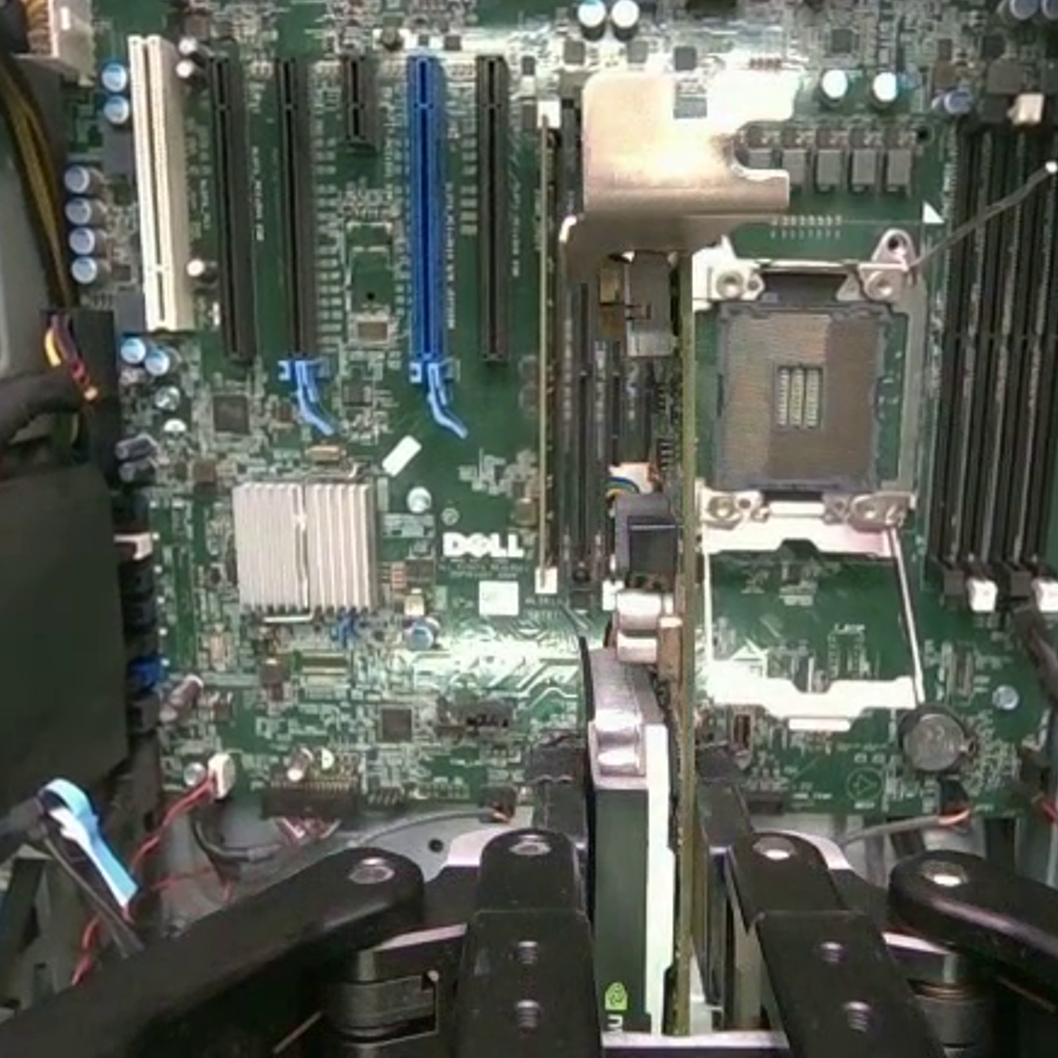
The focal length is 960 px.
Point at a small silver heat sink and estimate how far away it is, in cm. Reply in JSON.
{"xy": [308, 545], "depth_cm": 31.0}
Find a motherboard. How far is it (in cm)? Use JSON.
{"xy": [526, 378], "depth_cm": 30.2}
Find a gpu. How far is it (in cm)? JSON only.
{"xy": [625, 817], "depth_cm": 12.5}
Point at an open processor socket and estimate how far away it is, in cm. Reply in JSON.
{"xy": [800, 393], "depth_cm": 29.8}
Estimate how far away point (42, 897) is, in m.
0.303
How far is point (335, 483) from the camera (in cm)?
30.9
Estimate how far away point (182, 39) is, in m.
0.282
